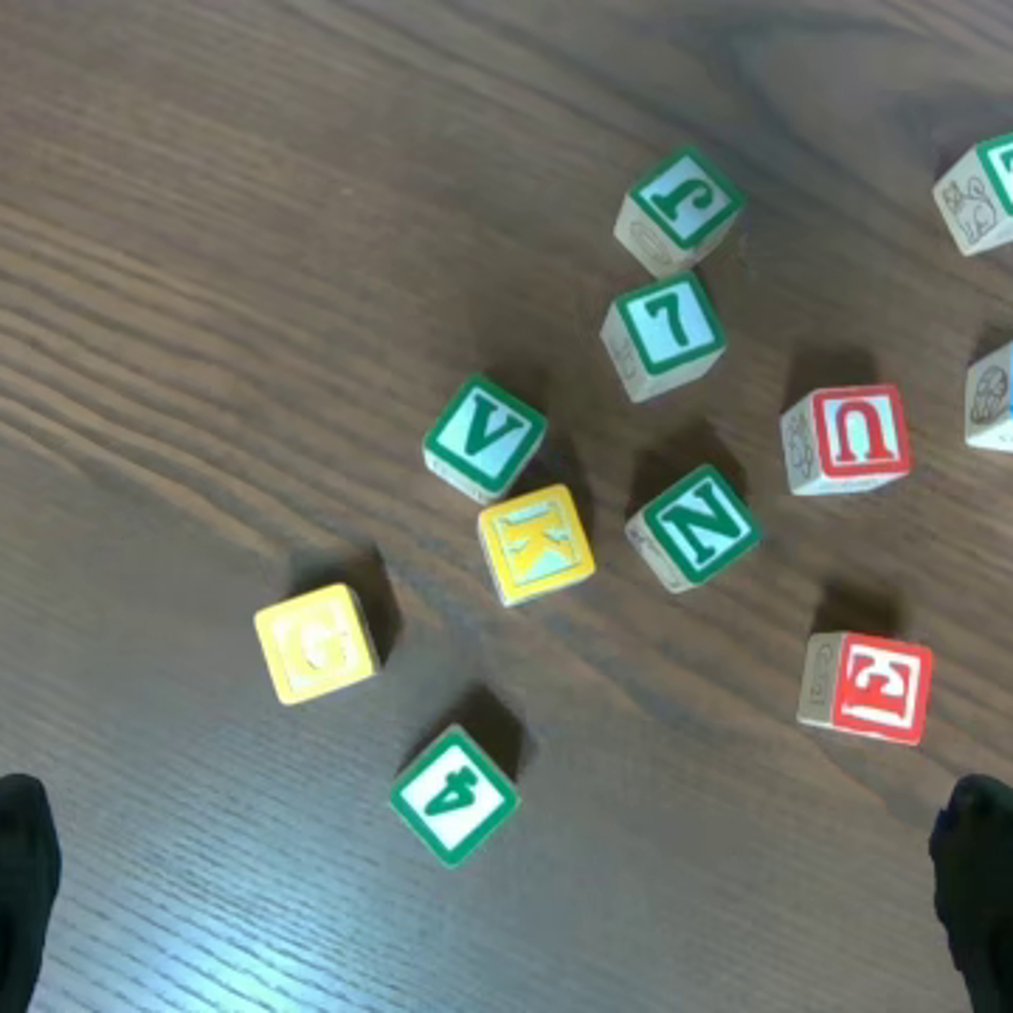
**Not the length, the width: how wide is the plain-looking yellow block located at x=308, y=628? Roughly is fine. Write numbers in words.**
Thirty-two millimetres

